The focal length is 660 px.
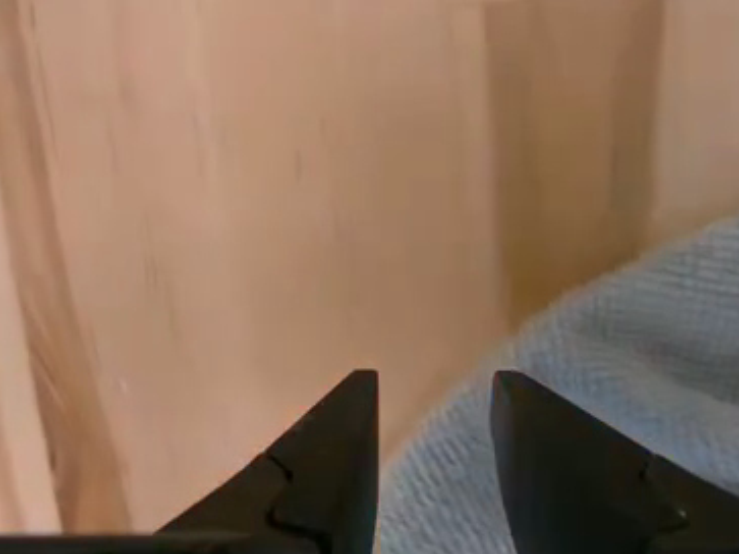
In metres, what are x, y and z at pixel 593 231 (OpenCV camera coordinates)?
(0.040, -0.008, 0.118)

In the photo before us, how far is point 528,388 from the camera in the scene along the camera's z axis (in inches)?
3.79

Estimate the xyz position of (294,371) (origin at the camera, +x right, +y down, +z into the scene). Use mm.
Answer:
(-14, 18, 127)

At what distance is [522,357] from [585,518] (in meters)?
0.05

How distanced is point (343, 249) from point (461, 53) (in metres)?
0.04

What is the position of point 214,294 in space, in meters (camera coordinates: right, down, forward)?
(-0.029, 0.003, 0.126)

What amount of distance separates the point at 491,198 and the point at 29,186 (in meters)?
0.09

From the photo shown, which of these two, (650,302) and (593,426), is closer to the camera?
(593,426)

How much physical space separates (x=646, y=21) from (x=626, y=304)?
0.05m

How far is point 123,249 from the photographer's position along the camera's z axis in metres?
0.13

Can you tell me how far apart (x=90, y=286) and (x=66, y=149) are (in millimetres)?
26

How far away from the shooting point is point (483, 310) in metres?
0.12

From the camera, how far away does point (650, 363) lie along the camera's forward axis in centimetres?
11.6

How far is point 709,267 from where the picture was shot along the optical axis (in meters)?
0.11

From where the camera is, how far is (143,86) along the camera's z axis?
0.399 ft

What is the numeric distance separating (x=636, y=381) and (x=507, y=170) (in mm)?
44

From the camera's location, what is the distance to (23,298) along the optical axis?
130 millimetres

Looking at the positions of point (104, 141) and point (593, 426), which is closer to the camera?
point (593, 426)

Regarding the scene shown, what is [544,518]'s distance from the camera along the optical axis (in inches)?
3.15

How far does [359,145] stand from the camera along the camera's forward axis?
12.0 centimetres
